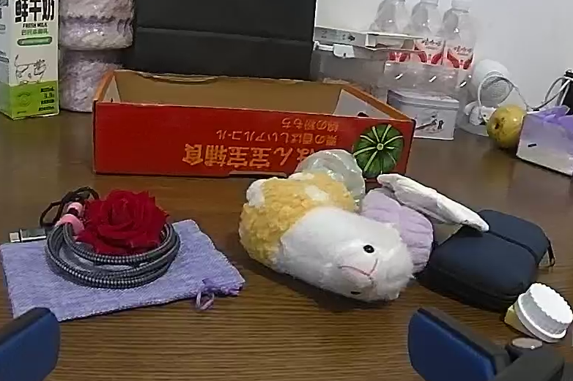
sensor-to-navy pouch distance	33.0 cm.
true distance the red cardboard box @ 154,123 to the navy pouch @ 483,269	31.6 cm.
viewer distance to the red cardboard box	50.6 cm.
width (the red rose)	5.5 cm.
